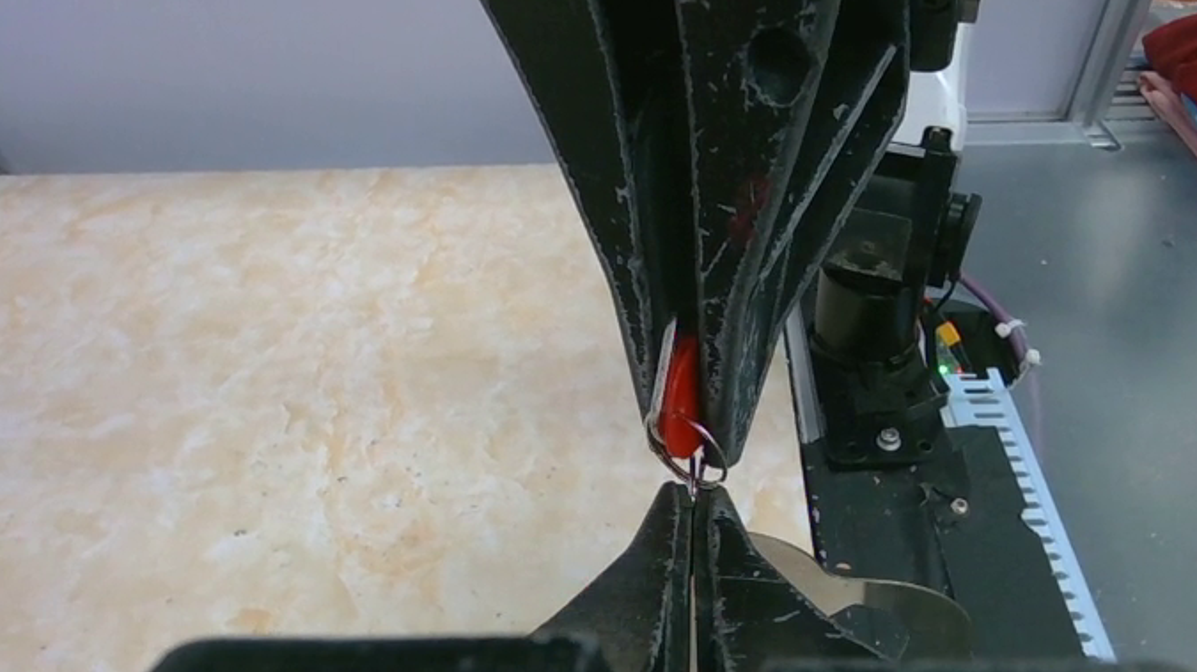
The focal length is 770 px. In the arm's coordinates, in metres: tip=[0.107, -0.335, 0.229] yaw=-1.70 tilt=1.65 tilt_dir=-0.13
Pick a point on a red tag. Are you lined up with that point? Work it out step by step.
Red tag: at (681, 383)
Spot straight below the gripper: (697, 509)
Error right in the image ≈ -0.001 m
Error up in the image ≈ 0.001 m
Image right, in the arm's axes = (cos(yaw), sin(yaw)) = (cos(-1.70), sin(-1.70)) = (-0.129, -0.992)
Image up, in the arm's axes = (-sin(yaw), cos(yaw)) = (0.992, -0.129)
Move = error right × image right + error up × image up = -0.001 × (-0.129, -0.992) + 0.001 × (0.992, -0.129) = (0.001, 0.001) m
Target = tip + move = (0.107, -0.335) + (0.001, 0.001) = (0.108, -0.334) m
Length of the move = √(0.001² + 0.001²) = 0.001 m
Lined up (within 0.02 m)? 0.001 < 0.02, so yes
